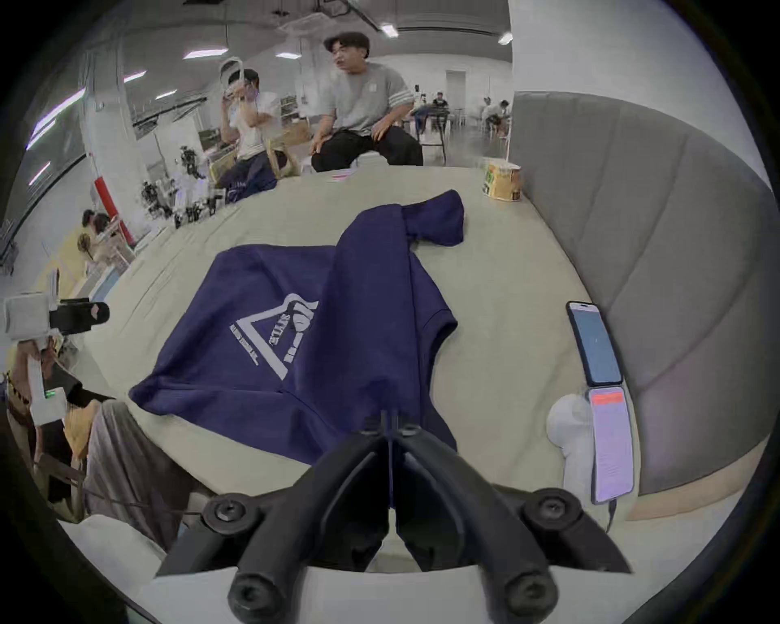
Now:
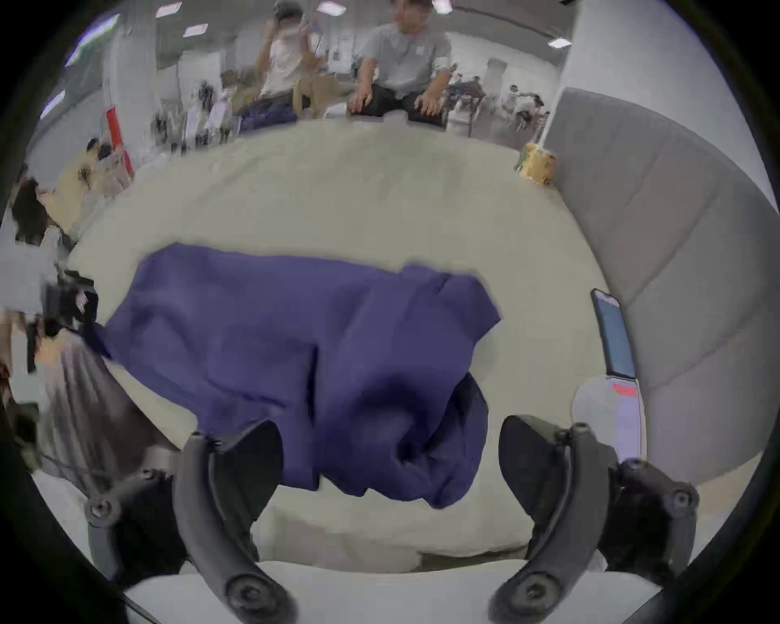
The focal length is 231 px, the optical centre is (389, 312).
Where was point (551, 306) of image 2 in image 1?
[522, 331]
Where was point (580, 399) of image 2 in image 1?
[553, 420]
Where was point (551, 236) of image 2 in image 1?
[522, 255]
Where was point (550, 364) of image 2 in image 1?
[522, 388]
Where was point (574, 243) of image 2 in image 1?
[547, 254]
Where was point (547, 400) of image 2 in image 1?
[520, 423]
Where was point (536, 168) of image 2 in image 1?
[502, 186]
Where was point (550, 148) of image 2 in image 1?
[512, 161]
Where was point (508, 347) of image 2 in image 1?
[477, 381]
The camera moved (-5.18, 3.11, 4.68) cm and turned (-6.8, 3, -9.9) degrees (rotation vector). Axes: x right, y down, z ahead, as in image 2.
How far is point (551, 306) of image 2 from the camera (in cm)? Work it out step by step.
Same point in image 1: (522, 331)
Lens distortion: too large to triangulate
Estimated depth: about 27.4 cm
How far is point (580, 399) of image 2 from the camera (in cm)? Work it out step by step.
Same point in image 1: (553, 420)
Lens distortion: too large to triangulate
Estimated depth: about 18.8 cm
